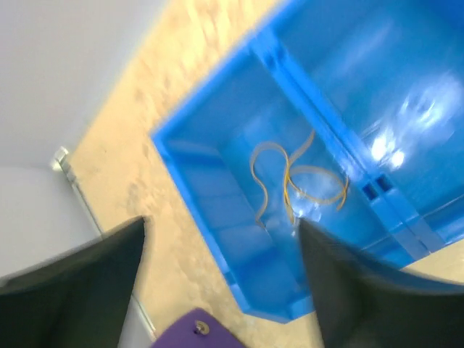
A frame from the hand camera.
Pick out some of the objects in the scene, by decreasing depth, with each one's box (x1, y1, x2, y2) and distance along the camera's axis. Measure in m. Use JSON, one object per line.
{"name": "purple object", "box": [152, 309, 245, 348], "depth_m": 0.356}
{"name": "blue plastic bin", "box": [153, 0, 464, 323], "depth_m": 0.301}

